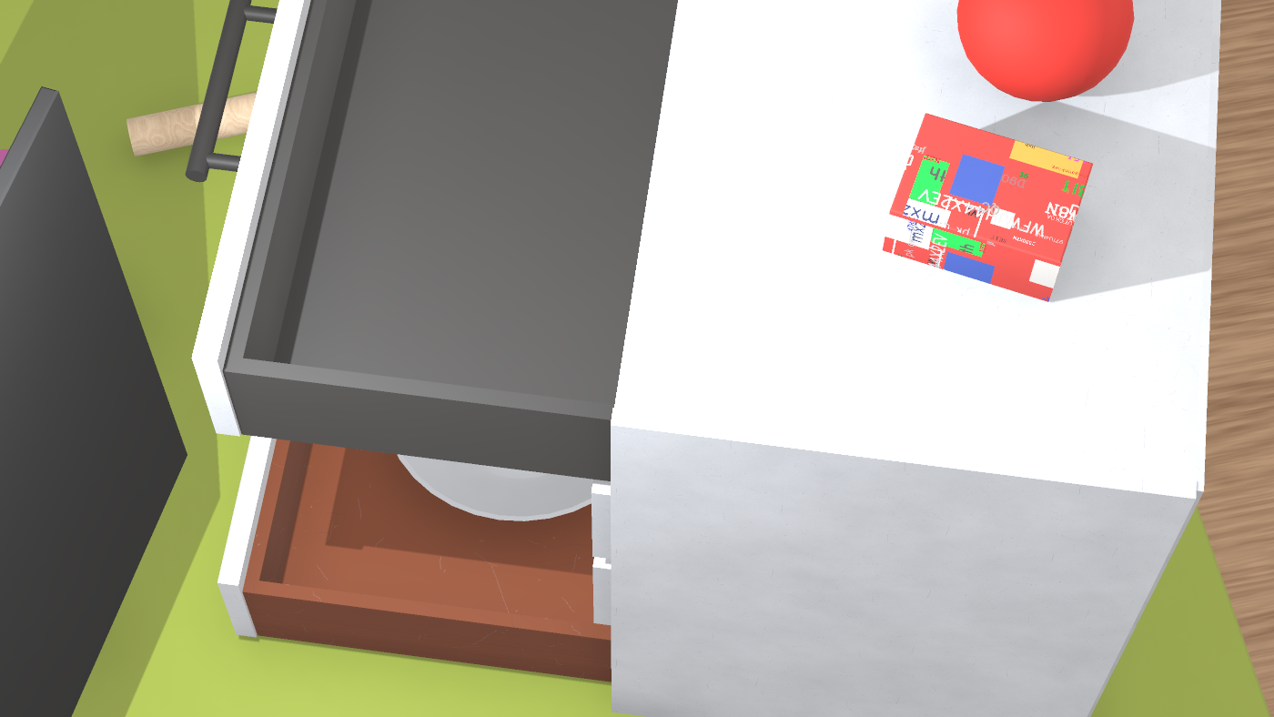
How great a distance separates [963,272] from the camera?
1162 mm

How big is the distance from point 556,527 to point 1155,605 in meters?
0.361

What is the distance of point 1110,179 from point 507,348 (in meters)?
0.305

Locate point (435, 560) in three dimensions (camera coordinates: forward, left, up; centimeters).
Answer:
(150.0, 12.0, -12.1)

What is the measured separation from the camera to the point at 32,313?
3.627 feet

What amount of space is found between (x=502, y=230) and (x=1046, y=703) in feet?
1.290

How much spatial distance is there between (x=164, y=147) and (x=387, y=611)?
389mm

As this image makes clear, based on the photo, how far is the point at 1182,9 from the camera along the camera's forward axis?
1.235 m

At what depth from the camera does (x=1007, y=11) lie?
3.785 feet

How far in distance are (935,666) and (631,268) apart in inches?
10.69

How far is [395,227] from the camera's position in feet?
4.200

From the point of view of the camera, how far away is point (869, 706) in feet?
4.601

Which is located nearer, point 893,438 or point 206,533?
point 893,438

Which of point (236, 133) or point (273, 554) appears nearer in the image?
point (273, 554)

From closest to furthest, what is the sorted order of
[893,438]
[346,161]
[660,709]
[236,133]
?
[893,438], [346,161], [660,709], [236,133]

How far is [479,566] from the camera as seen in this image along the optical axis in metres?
1.498

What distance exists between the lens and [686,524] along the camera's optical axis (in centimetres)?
121.4

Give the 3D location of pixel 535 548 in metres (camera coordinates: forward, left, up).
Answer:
(1.504, 0.061, -0.114)

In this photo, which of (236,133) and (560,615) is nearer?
(560,615)

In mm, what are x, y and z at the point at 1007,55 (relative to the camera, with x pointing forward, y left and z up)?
(1161, -171, 140)

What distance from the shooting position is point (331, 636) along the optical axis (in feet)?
4.805

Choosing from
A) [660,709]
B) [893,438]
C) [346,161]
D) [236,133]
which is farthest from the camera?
[236,133]

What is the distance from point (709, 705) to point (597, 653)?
2.80 inches
